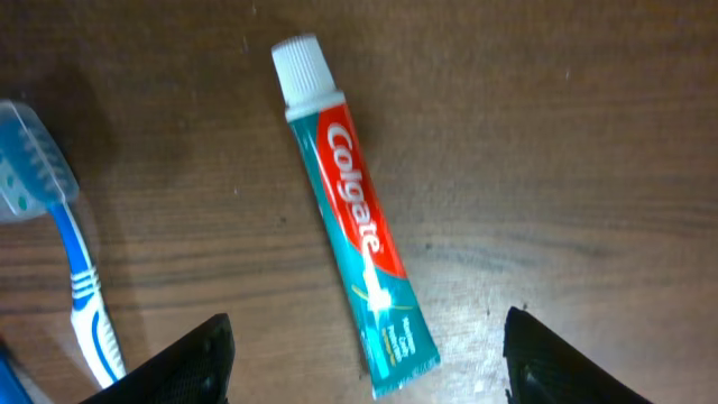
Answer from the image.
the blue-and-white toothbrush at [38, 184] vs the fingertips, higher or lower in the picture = higher
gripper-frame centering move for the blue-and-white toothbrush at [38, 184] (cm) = left by 10.6, up by 2.6
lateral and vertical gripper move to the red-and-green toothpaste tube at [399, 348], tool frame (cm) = right by 1.8, down by 4.5
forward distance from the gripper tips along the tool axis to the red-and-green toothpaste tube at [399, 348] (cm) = 3.8
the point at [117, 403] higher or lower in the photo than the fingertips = lower
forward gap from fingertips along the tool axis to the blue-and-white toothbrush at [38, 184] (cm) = 3.9
